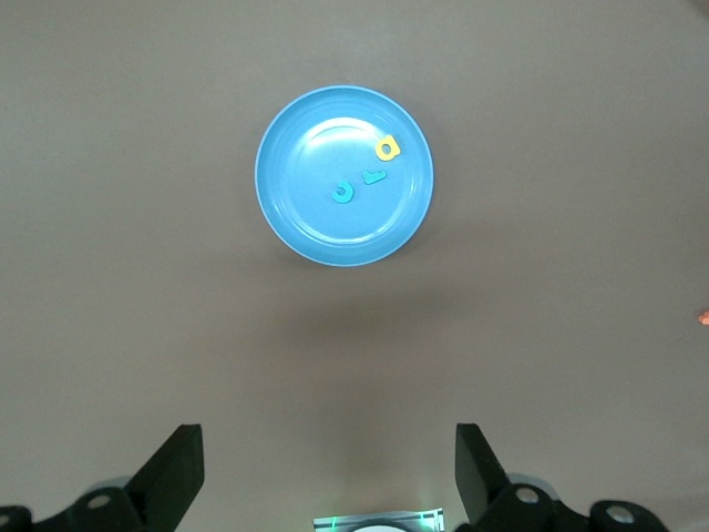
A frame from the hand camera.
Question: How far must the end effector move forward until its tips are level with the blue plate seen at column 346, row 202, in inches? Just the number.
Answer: 13.4

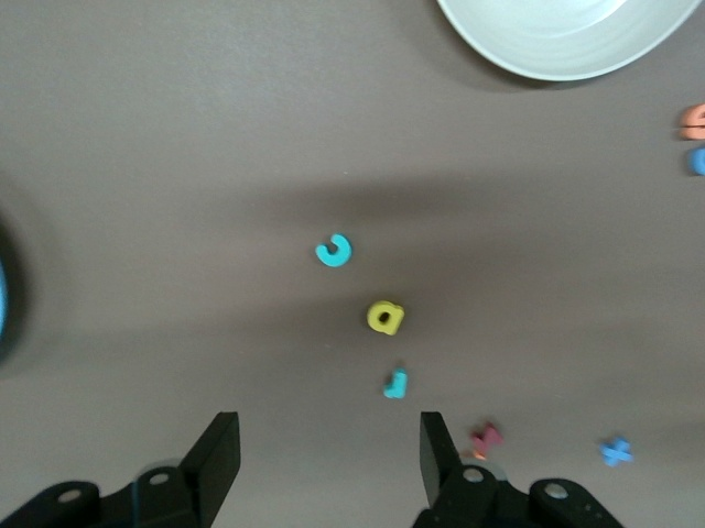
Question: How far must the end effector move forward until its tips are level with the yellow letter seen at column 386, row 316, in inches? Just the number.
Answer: 7.3

